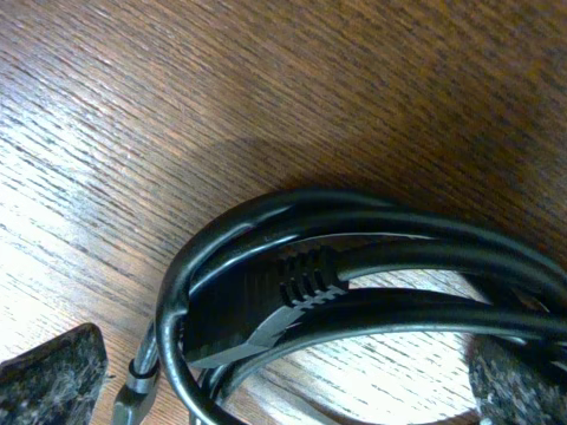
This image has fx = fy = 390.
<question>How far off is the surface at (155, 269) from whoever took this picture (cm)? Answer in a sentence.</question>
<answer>The z-distance from the camera to the surface at (155, 269) is 10.7 centimetres.</answer>
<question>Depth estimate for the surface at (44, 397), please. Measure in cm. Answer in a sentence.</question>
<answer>The surface at (44, 397) has a depth from the camera of 7.2 centimetres.</answer>
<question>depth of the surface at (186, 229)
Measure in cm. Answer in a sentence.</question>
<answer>The surface at (186, 229) lies at roughly 9.9 centimetres from the camera.</answer>
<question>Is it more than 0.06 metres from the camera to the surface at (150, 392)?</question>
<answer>Yes</answer>
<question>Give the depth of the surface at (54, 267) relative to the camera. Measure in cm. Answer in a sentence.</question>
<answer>Relative to the camera, the surface at (54, 267) sits at a depth of 11.5 centimetres.</answer>
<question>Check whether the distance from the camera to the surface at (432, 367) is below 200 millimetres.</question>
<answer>Yes</answer>
